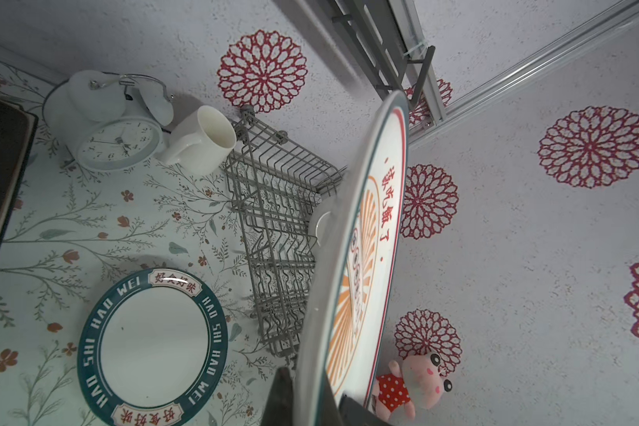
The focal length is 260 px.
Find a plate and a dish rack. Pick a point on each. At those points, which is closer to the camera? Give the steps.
Plate: at (152, 344), depth ≈ 32.1 cm
Dish rack: at (279, 178), depth ≈ 68.2 cm
Depths: 32.1 < 68.2
Closer to the camera: plate
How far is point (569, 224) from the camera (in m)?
0.569
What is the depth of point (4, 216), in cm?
24.0
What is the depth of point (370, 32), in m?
0.317
